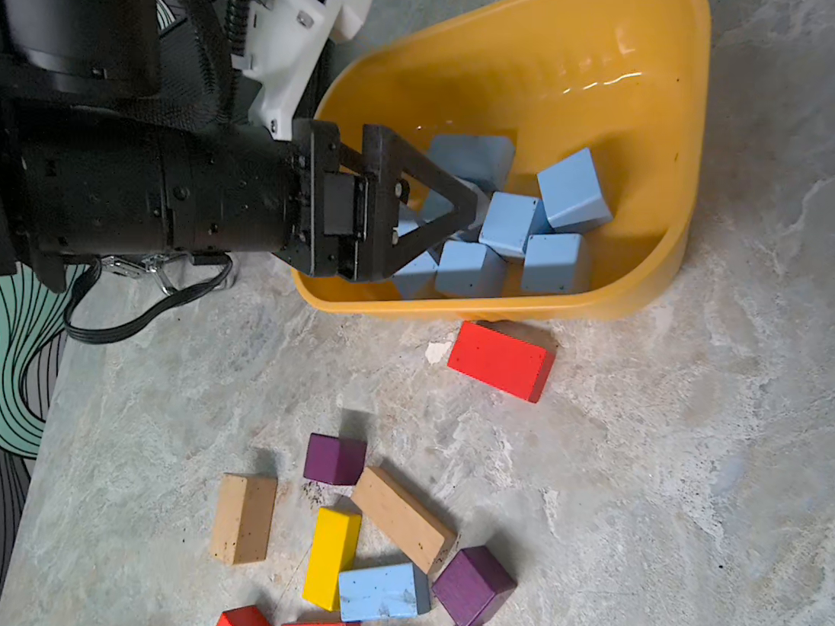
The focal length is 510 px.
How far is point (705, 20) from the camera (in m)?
0.231
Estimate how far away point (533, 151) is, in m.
0.333
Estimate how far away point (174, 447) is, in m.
0.478
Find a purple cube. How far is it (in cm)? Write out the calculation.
Pixel: (472, 588)
Edges: (446, 609), (499, 563)
Size in pixels = sqrt((499 - 446)^2 + (609 - 563)^2) = 70 px
True size ≈ 3.7 cm
Depth = focal length * true size / size in pixels = 510 * 3.7 / 70 = 27.0 cm
